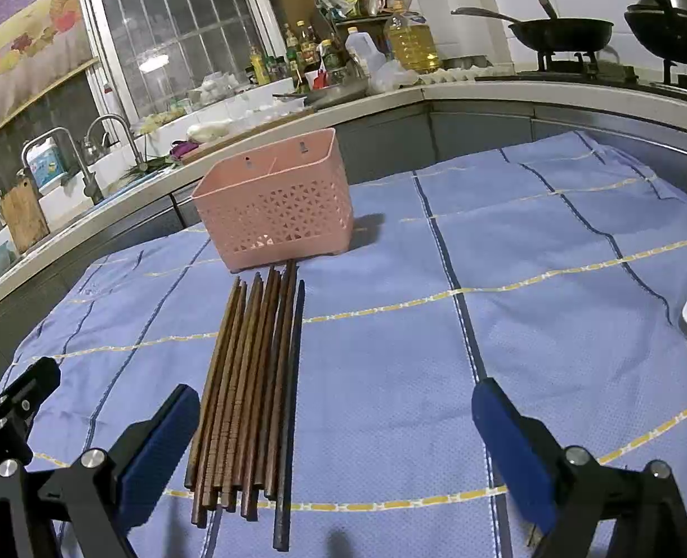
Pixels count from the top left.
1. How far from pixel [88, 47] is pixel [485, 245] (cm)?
157.4 cm
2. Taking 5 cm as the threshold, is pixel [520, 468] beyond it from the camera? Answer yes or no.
yes
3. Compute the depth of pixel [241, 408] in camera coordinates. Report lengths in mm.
223 mm
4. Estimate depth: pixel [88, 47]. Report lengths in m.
0.854 m
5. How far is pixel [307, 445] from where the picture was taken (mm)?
193 mm
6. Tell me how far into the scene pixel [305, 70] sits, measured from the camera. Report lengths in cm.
120.5 cm
